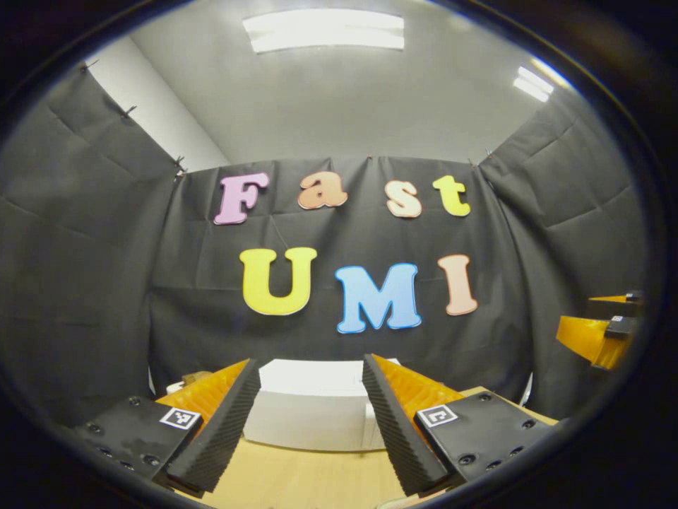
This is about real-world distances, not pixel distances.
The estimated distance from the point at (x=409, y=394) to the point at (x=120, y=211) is 126.3 cm.
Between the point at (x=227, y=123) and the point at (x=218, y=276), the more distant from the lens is the point at (x=227, y=123).
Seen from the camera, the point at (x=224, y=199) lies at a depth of 113.6 cm.
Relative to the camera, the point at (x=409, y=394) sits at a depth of 9.8 cm.
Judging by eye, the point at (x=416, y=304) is 94.1 cm from the camera.
